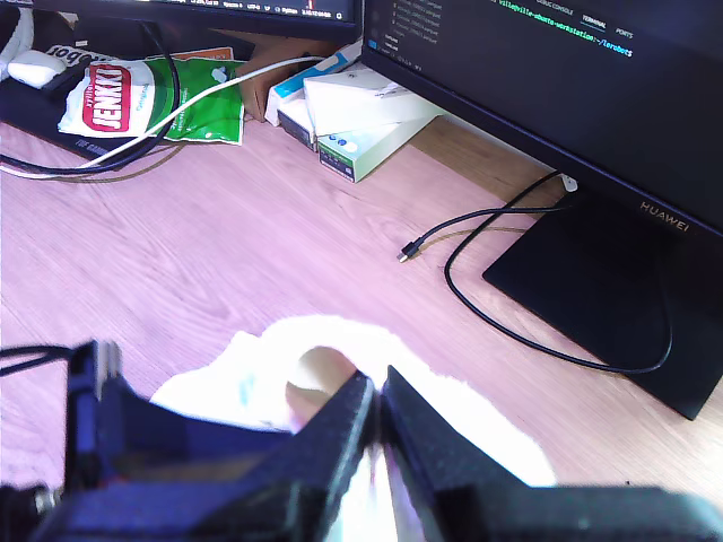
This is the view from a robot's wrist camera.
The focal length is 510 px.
### Which object lies further away from the lens, the white cloth at (475,412) or the green packet at (159,95)?
The green packet

### Which one is deeper in the image, the spot at (460,358) or the spot at (595,66)?
The spot at (460,358)

### Are the camera and the spot at (95,212) separated by more than 30 in?
No

### Tell me the distance from the camera to the spot at (557,140). (in inches) A rough figure will do.
14 in

### If I'm looking through this camera, how far away is the spot at (333,168) in inches? A rough figure will do.
20 in

### Tell me the distance from the viewpoint to the spot at (706,36). (in inches) A rough figure will do.
10 in

### Can you tell if the spot at (649,75) is more than 20 in away from the camera?
No

